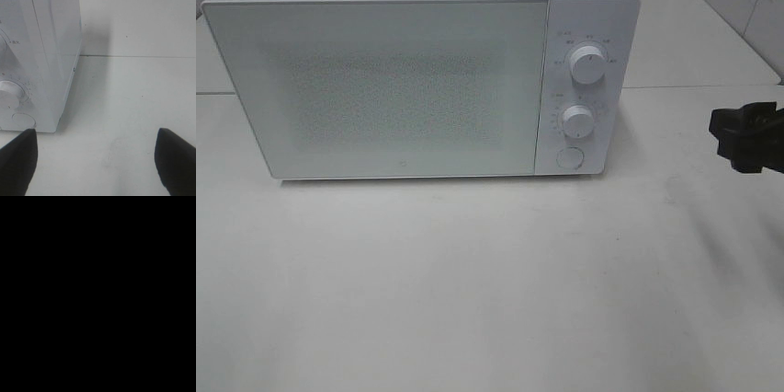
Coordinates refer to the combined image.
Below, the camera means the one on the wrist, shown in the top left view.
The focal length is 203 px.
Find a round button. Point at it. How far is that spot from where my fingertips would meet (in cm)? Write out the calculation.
Where the fingertips would meet: at (95, 142), depth ≈ 12.0 cm
Round button: at (23, 120), depth ≈ 31.9 cm
Ahead = object depth - fingertip depth = 31.9 - 12.0 = 19.9 cm
Right of the fingertips ≈ -11.3 cm
Down from the fingertips ≈ 1.6 cm
Distance = √(ahead² + right² + down²) = √(19.9² + (-11.3)² + 1.6²) = 22.9 cm
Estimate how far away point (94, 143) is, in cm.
33.3
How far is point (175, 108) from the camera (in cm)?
38.3
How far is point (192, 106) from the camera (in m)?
0.39
